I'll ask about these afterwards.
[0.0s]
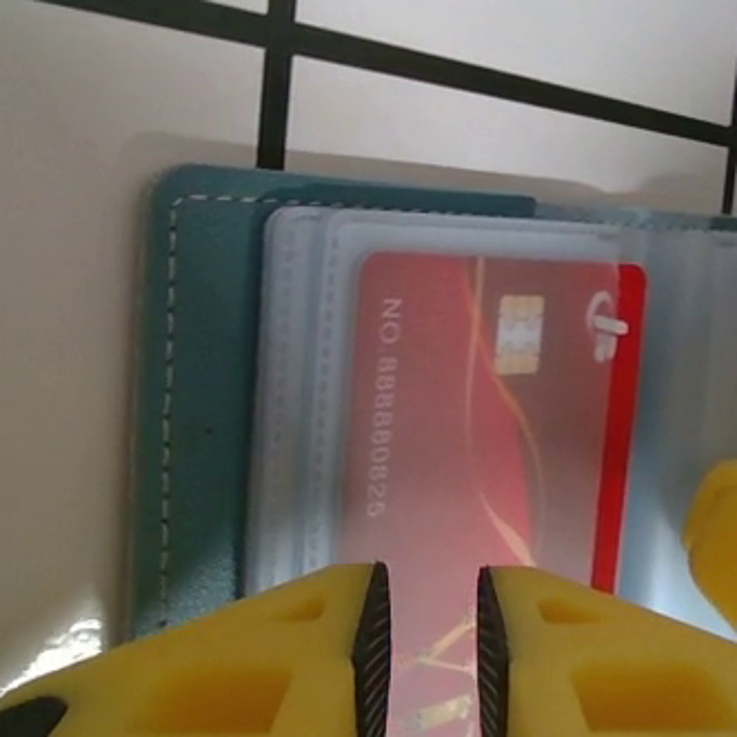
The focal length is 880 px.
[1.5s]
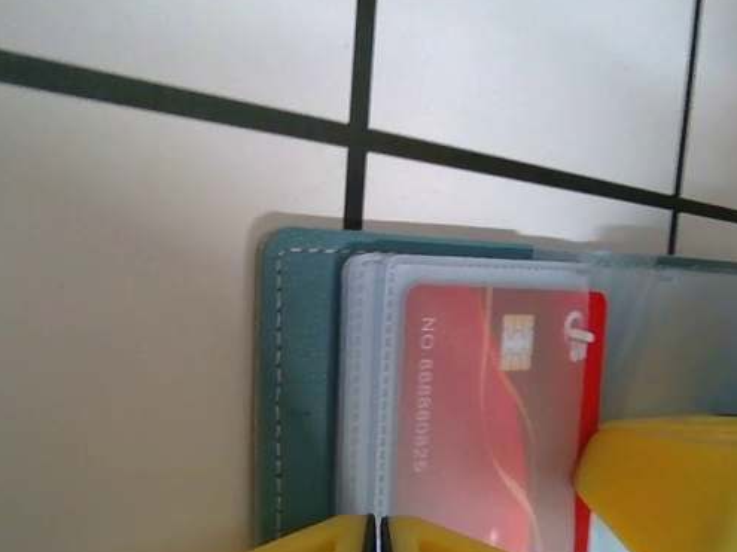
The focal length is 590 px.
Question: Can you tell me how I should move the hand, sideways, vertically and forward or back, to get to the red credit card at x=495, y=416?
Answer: right 0.8 in, up 0.3 in, forward 0.9 in

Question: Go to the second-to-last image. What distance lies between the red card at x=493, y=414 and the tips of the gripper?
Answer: 1.2 in

